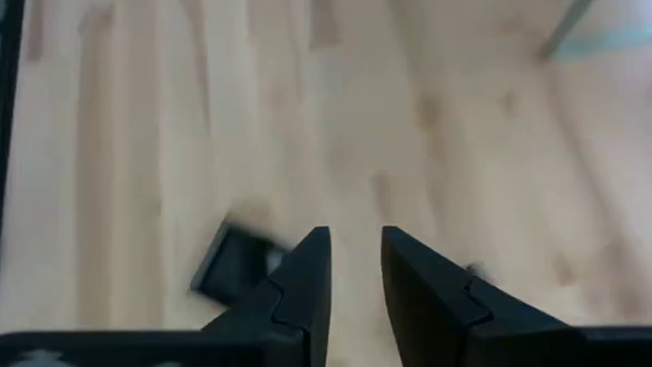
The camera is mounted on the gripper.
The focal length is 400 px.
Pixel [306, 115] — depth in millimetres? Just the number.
350

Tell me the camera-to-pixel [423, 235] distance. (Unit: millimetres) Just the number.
313

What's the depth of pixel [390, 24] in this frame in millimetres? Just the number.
373

